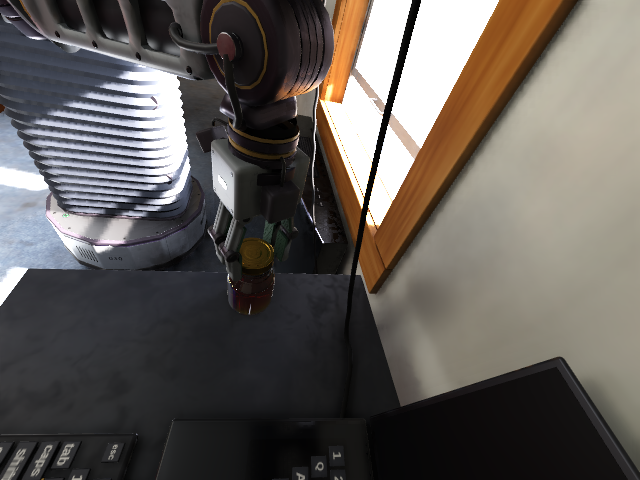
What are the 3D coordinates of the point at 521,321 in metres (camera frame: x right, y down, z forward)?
(0.226, 0.092, 0.298)

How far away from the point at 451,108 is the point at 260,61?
1.103 feet

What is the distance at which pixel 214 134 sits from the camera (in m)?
0.275

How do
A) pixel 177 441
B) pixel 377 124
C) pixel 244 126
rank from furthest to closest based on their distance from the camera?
pixel 377 124 → pixel 177 441 → pixel 244 126

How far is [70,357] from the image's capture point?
1.088 feet

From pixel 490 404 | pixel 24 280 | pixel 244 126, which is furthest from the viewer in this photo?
pixel 24 280

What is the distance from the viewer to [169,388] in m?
0.333

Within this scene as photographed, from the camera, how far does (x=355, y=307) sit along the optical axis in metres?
0.480

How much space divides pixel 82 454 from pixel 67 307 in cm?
19.5

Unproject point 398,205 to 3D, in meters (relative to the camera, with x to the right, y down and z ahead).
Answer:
(0.154, -0.068, 0.521)

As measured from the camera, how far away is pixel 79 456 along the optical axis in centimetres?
26.7

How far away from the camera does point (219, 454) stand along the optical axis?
28.9cm

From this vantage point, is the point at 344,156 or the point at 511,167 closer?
the point at 511,167

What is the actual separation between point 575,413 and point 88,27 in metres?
0.499

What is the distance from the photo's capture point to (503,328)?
318 millimetres

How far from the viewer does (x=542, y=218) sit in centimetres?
28.2

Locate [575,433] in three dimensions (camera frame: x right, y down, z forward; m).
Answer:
(0.179, 0.135, 0.185)

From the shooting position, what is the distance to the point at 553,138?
27.6 cm

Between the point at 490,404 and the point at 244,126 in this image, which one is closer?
the point at 244,126

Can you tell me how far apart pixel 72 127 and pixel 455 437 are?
1.189m

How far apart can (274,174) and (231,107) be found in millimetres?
62

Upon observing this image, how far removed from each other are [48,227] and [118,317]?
1.373 metres
